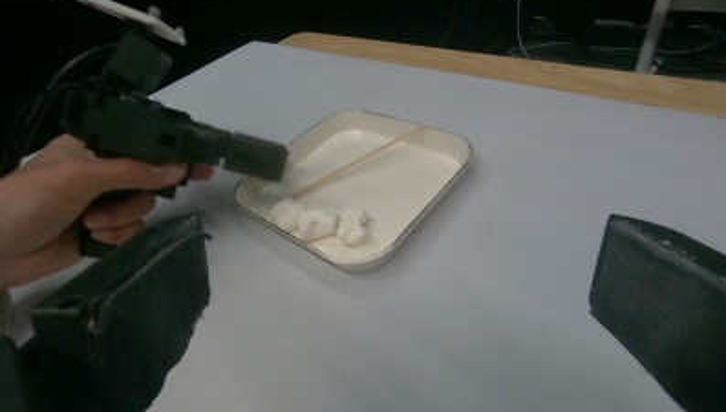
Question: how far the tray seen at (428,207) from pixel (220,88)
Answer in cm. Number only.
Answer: 38.0

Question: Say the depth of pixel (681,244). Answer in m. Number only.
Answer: 0.071

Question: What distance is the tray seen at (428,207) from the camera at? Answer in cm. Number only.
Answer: 26.2

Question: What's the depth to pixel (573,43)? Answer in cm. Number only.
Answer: 177.2

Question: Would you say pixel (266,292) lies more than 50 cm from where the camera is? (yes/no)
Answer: No.

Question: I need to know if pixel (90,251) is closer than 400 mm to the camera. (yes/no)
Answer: Yes.

